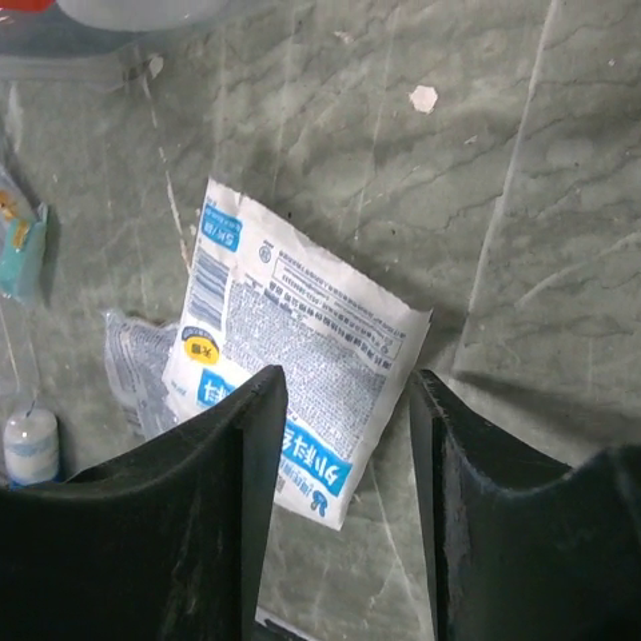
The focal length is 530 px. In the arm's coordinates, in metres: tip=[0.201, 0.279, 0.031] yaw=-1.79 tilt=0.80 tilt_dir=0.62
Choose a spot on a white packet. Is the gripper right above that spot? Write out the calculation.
White packet: pixel (273, 299)
Where the gripper would land: (364, 371)
Error right in the image ≈ -0.033 m
Error up in the image ≈ 0.015 m
Image right, in the arm's axes = (cos(yaw), sin(yaw)) = (cos(-1.79), sin(-1.79)) = (-0.217, -0.976)
Image up, in the arm's axes = (-sin(yaw), cos(yaw)) = (0.976, -0.217)
Move = error right * image right + error up * image up = -0.033 * (-0.217, -0.976) + 0.015 * (0.976, -0.217) = (0.022, 0.029) m
Target = tip + move = (0.201, 0.279) + (0.022, 0.029) = (0.223, 0.308) m
Distance to move = sqrt(0.022^2 + 0.029^2) = 0.036 m
Lined up (within 0.02 m)? 0.036 >= 0.02, so no
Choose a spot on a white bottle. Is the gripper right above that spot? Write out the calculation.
White bottle: pixel (30, 440)
Where the gripper would land: (364, 371)
Error right in the image ≈ -0.260 m
Error up in the image ≈ -0.129 m
Image right, in the arm's axes = (cos(yaw), sin(yaw)) = (cos(-1.79), sin(-1.79)) = (-0.217, -0.976)
Image up, in the arm's axes = (-sin(yaw), cos(yaw)) = (0.976, -0.217)
Move = error right * image right + error up * image up = -0.260 * (-0.217, -0.976) + (-0.129) * (0.976, -0.217) = (-0.069, 0.282) m
Target = tip + move = (0.201, 0.279) + (-0.069, 0.282) = (0.132, 0.561) m
Distance to move = sqrt((-0.069)^2 + 0.282^2) = 0.290 m
Lined up (within 0.02 m)? 0.290 >= 0.02, so no
